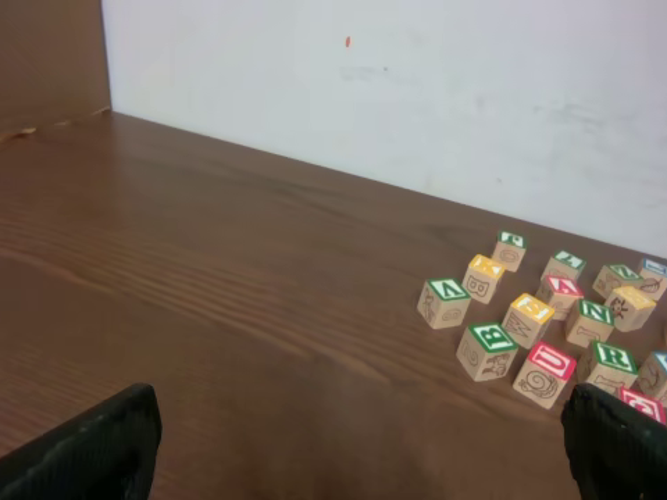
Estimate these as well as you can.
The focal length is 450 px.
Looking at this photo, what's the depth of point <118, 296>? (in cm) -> 35.5 centimeters
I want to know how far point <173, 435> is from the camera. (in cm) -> 26.3 centimeters
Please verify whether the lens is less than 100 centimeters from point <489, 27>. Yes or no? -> Yes
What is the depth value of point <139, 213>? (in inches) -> 18.2 inches
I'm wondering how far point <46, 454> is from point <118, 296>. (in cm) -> 31.4 centimeters
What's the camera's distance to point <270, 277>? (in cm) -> 40.3 centimeters
